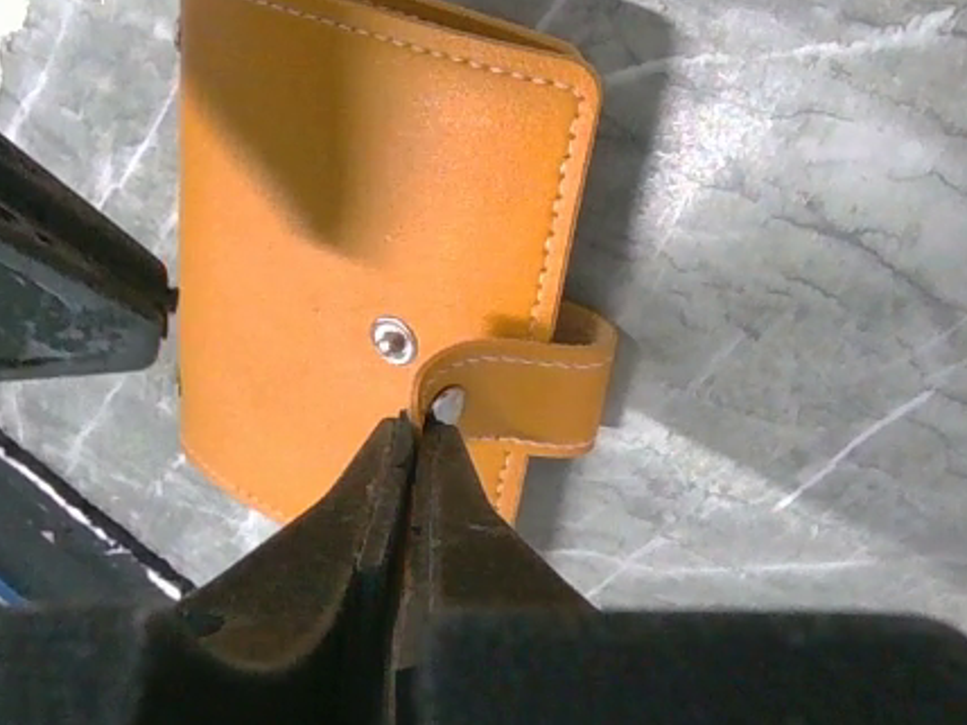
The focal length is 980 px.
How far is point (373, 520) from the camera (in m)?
0.10
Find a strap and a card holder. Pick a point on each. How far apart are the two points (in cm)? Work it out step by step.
Strap: pixel (534, 385), depth ~ 14.9 cm
Card holder: pixel (387, 118), depth ~ 14.4 cm
Offset in the image plane ~ 4.5 cm
Depth offset = 14.9 - 14.4 = 0.5 cm
Distance = sqrt(offset in the image plane**2 + depth offset**2) = sqrt(4.5**2 + 0.5**2) = 4.5 cm
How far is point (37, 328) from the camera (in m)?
0.13
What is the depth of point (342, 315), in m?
0.16
